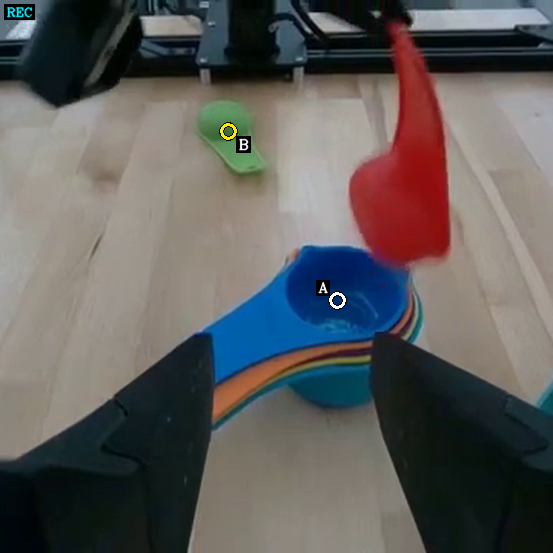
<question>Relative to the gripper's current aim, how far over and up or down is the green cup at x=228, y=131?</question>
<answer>3.4 cm left and 1.5 cm up</answer>
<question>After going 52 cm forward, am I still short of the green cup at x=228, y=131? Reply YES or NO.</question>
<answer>NO</answer>
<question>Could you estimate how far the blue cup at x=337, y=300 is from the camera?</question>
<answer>About 29.5 cm</answer>
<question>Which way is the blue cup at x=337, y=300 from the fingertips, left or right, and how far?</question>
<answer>4.0 cm right</answer>
